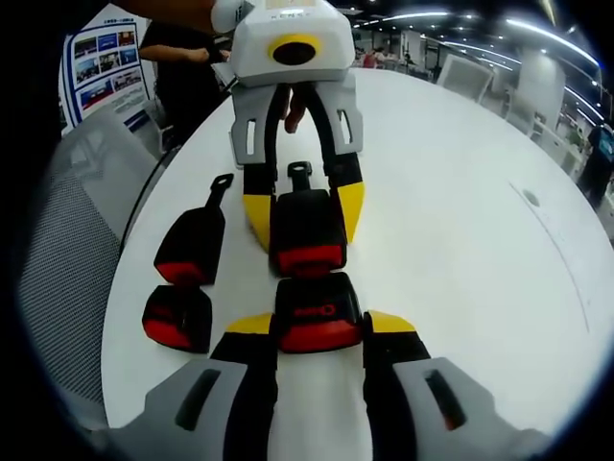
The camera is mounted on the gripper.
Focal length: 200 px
(1) What distance is the point at column 236, row 303 from the camera at, in cm?
Solution: Estimated at 13.8cm.
(2) What distance is the point at column 278, row 279 from the camera at, in cm?
Solution: Estimated at 14.9cm.
(3) What distance is the point at column 392, row 141 from the camera at, in cm?
Solution: Estimated at 28.1cm.
(4) What distance is the point at column 483, row 283 from the camera at, in cm?
Solution: Estimated at 12.2cm.
(5) What distance is the point at column 410, row 307 from the camera at, in cm?
Solution: Estimated at 12.3cm.
(6) What distance is the point at column 375, row 173 from the camera at, in cm?
Solution: Estimated at 22.6cm.
(7) From where this photo was taken, how far away is the point at column 384, row 154, in cm?
Solution: Roughly 25.4cm from the viewpoint.
